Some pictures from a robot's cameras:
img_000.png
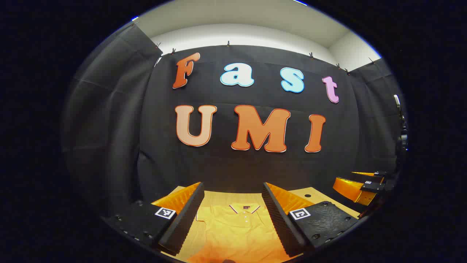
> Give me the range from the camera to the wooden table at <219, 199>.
It's 68 centimetres away.
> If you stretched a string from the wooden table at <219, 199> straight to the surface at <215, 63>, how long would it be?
Roughly 113 centimetres in a straight line.
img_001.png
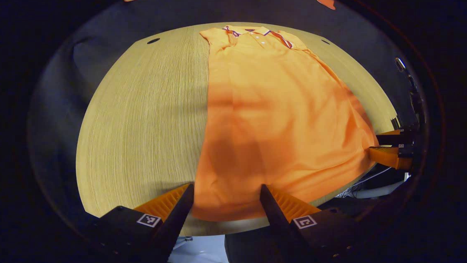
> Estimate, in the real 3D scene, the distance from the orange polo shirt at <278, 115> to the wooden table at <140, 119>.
I get 22 centimetres.
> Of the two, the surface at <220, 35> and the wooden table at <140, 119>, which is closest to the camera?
Should be the wooden table at <140, 119>.
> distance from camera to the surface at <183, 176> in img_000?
79 centimetres.
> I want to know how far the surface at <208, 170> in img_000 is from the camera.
79 centimetres, roughly.
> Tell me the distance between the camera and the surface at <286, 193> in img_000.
Somewhere near 11 centimetres.
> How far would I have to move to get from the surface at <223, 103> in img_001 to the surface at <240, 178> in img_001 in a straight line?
12 centimetres
